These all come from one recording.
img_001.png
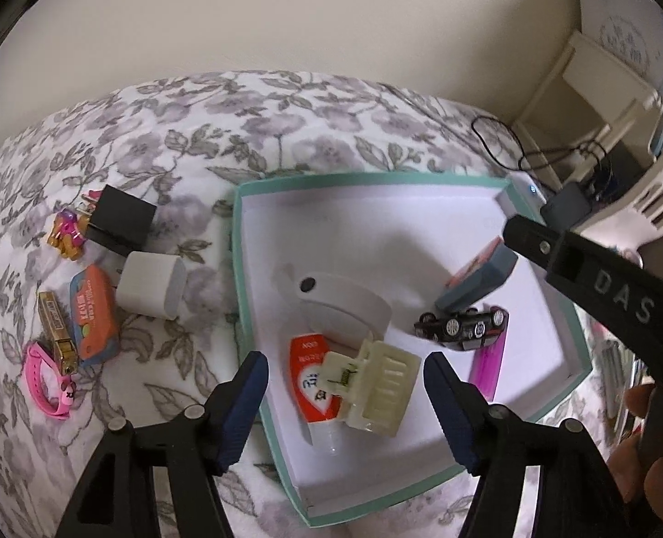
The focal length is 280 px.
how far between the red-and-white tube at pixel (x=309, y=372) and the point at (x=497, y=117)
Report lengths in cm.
It's about 59cm.
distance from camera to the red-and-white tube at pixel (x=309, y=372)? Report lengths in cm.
I'd say 15cm.
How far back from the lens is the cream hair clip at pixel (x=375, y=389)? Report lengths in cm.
It's about 14cm away.
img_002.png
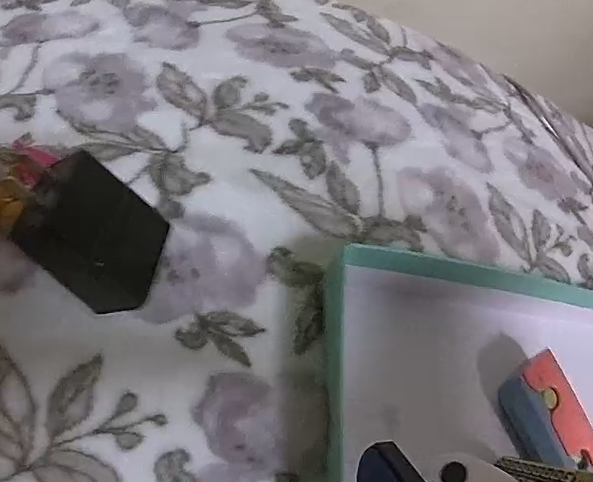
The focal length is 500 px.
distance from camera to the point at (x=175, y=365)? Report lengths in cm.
Maybe 18cm.
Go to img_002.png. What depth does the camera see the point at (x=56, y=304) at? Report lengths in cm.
I'd estimate 18cm.
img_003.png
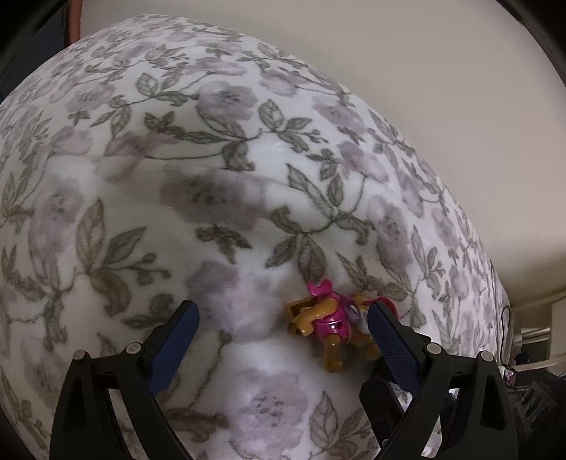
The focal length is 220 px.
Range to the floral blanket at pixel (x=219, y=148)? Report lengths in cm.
The depth is 15cm.
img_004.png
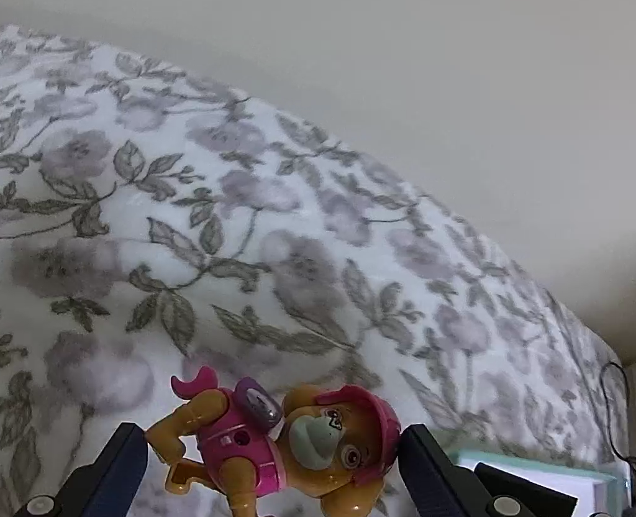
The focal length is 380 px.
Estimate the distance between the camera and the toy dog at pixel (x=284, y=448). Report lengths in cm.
Roughly 10cm.
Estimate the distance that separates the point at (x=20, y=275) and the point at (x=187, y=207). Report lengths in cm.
Around 13cm.
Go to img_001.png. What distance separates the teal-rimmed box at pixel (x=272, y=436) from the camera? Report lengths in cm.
Depth: 13cm.
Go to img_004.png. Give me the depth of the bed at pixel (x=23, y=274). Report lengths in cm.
Estimated at 18cm.
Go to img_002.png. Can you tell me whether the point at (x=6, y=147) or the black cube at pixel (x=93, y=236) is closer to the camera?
The black cube at pixel (x=93, y=236) is nearer.
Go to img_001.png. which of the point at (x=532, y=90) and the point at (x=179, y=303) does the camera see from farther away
Farther: the point at (x=532, y=90)
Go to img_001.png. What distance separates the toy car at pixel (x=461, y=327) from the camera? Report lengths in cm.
17cm, roughly.
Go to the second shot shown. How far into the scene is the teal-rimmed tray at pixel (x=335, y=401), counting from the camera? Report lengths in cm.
17cm.
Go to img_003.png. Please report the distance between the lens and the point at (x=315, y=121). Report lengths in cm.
Around 20cm.
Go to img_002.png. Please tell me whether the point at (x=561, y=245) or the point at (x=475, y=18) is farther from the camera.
I think the point at (x=475, y=18).
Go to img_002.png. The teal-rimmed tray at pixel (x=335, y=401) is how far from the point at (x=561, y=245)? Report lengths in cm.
They're about 22cm apart.
